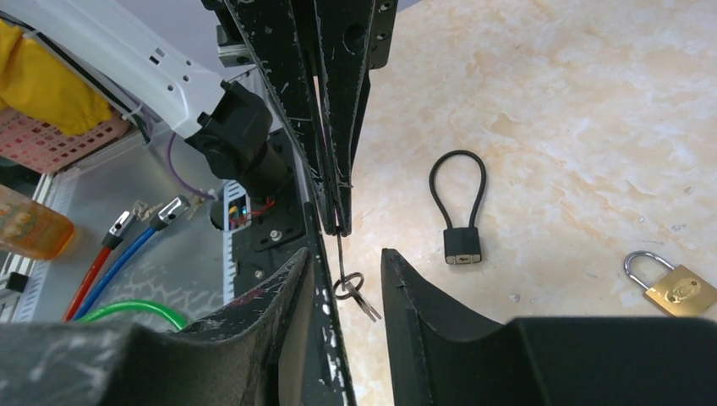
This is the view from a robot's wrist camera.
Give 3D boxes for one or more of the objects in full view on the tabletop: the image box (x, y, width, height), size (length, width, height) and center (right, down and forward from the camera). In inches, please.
black cable padlock: [429, 150, 58, 115], [3.8, 2.0, 0.7], [4.0, 0.6, 14.5] in

